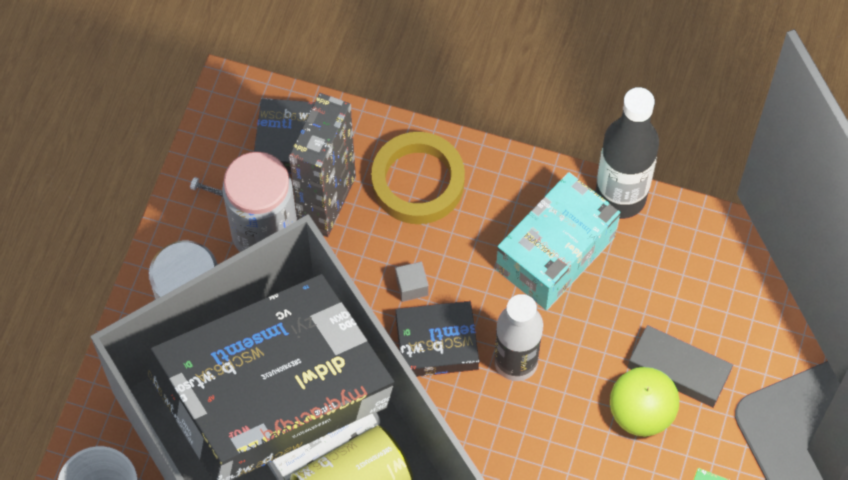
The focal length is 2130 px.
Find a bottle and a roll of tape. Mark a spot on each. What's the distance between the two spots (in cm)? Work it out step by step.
Bottle: at (629, 156), depth ≈ 229.1 cm
Roll of tape: at (410, 147), depth ≈ 244.7 cm
Offset across the image ≈ 23.7 cm
Depth offset = 244.7 − 229.1 = 15.6 cm
Distance = √(offset across the image² + depth offset²) = √(23.7² + 15.6²) = 28.4 cm
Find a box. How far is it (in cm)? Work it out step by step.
Position in the image: (682, 365)
Opposite edges: (637, 346), (723, 386)
Span in pixels = √((723 − 637)² + (386 − 346)²) = 95 px
Real span ≈ 10.3 cm
Depth = focal length × real span ÷ span in pixels = 2130 × 10.3 ÷ 95 = 230.9 cm
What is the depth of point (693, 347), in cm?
233.5
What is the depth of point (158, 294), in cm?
227.5
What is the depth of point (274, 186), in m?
2.29
